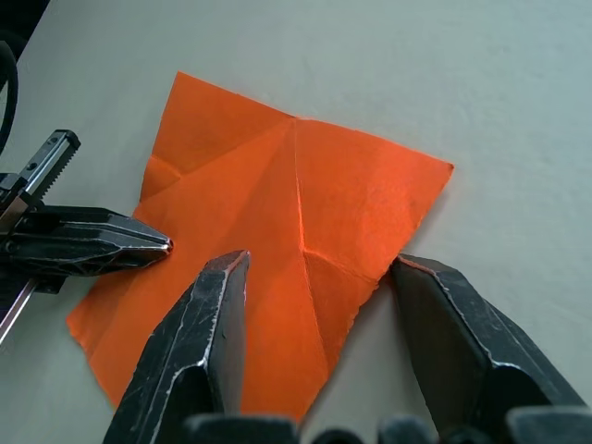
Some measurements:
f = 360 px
**the depth at the paper at x=321, y=262? Answer in cm. Answer in JSON.**
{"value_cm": 10.7}

**What is the true 3D distance from the paper at x=321, y=262 to point x=132, y=189? Answer in cm. Answer in JSON.**
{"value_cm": 14.8}

**Compared with point x=408, y=387, is point x=127, y=304 farther from the camera? Answer in JSON.**
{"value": true}

**Which is the closer of the two, point x=420, y=277 or point x=132, y=189? Answer in JSON.**
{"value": "point x=420, y=277"}

**Which is the far one, point x=413, y=258 or point x=118, y=298? Answer in JSON.**
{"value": "point x=118, y=298"}

